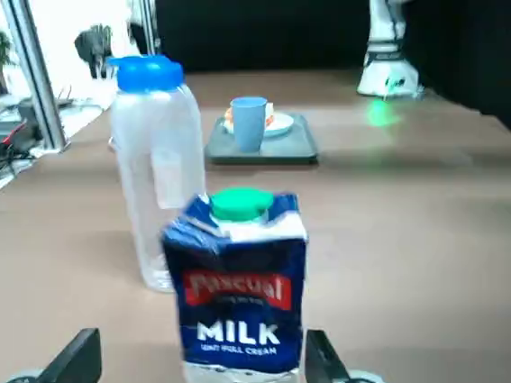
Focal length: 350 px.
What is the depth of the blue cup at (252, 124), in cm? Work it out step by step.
True size ≈ 6.7 cm
Edge pixels: (233, 124), (264, 124)
Size in pixels = 264 - 233 = 31 px
Distance = focal length * true size / size in pixels = 350 * 6.7 / 31 = 75.6 cm
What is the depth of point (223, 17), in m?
1.750
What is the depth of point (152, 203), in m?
0.354
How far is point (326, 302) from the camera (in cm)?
39.5
